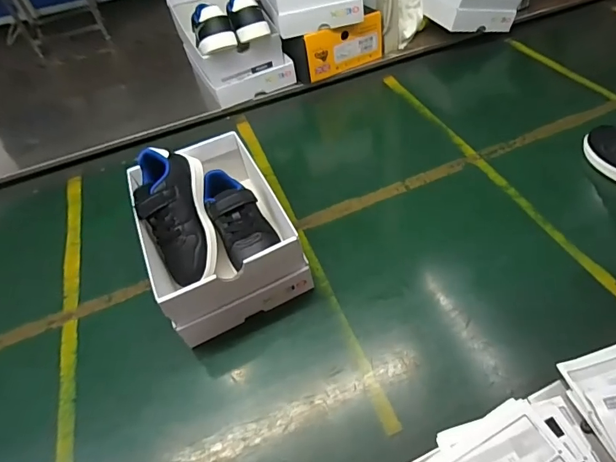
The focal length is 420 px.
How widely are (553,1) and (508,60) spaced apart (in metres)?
0.472

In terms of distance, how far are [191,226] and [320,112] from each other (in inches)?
21.21

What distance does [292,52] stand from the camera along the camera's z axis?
904 millimetres

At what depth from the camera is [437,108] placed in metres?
1.150

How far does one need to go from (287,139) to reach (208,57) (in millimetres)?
263

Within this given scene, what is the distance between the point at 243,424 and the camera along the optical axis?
1.639 ft

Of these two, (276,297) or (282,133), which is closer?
(276,297)

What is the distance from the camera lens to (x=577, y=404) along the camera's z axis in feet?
1.377

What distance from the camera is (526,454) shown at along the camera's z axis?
0.397 m

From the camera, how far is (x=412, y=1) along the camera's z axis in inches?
38.96

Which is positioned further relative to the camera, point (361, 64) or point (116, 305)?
point (361, 64)

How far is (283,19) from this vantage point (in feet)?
2.758

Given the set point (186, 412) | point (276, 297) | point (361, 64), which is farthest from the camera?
point (361, 64)

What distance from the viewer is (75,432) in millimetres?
535

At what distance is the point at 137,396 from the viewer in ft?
1.804

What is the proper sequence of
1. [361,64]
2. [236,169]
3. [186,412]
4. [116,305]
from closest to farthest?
1. [186,412]
2. [116,305]
3. [236,169]
4. [361,64]

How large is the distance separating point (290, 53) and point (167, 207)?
496mm

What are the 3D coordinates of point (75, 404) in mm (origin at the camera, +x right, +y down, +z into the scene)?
(-283, 212, 559)

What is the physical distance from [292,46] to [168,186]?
1.556 ft

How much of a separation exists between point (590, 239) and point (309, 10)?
2.239 feet

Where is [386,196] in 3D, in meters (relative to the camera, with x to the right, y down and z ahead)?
(0.133, -0.059, 0.695)

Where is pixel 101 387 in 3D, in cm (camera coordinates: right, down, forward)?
(-25.8, 19.5, 56.7)

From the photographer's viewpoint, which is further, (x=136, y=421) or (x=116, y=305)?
(x=116, y=305)
